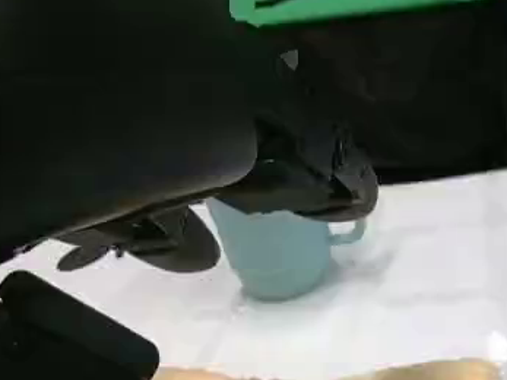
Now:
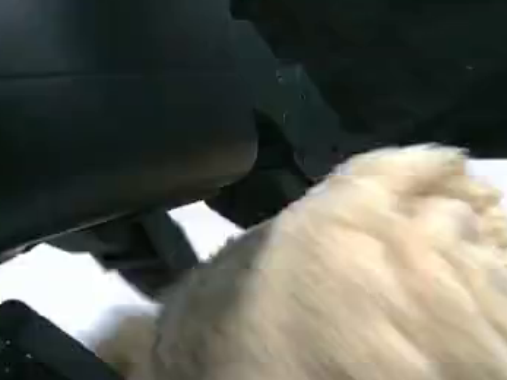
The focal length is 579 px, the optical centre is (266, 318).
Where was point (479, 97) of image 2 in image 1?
out of view
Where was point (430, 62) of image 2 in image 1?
out of view
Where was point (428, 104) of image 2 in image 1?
out of view
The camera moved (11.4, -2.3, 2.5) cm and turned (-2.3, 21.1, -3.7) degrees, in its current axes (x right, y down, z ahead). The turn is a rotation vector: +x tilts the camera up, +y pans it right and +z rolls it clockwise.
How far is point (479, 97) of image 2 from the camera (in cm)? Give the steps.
Same point in image 1: out of view, so can't triangulate
Depth ≈ 74.5 cm
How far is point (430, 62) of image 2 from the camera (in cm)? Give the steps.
Same point in image 1: out of view, so can't triangulate
Depth ≈ 73.1 cm
